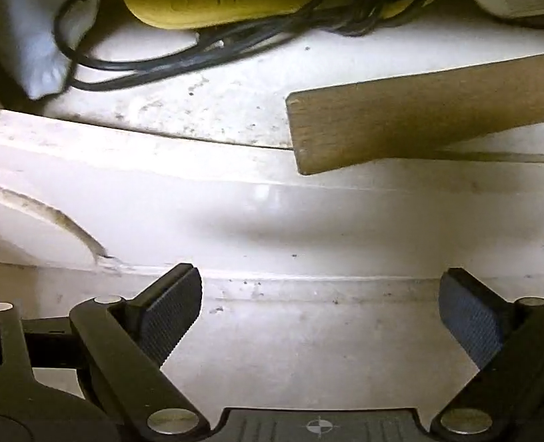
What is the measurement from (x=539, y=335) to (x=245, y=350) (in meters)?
0.305

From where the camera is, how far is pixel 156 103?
220mm

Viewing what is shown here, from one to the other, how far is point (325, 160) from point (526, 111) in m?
0.085

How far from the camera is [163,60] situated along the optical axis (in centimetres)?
21.9

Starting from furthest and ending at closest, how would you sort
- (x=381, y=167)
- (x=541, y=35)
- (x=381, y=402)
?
(x=381, y=402) > (x=541, y=35) > (x=381, y=167)

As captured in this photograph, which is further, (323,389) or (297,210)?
(323,389)

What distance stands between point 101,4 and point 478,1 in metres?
0.185

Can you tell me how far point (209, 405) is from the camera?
14.14 inches

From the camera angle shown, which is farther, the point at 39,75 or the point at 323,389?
the point at 323,389

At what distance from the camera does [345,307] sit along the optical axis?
0.370 meters

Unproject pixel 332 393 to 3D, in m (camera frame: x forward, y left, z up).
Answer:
(0.351, -0.042, -0.128)

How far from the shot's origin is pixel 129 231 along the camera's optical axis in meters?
0.260

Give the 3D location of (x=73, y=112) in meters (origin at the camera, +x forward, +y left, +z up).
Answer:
(0.224, 0.097, 0.050)

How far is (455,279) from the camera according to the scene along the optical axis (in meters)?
0.126

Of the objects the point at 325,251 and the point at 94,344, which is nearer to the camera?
the point at 94,344

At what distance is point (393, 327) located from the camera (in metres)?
0.360

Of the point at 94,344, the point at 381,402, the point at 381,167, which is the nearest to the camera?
the point at 94,344

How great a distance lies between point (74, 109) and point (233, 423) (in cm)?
20.1

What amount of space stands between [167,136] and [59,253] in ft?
0.487

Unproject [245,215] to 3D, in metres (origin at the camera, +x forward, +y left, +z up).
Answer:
(0.224, 0.012, 0.003)

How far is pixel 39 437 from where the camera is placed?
0.058 metres

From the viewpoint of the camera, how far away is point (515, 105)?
0.579 ft

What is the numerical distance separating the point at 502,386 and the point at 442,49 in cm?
18.6
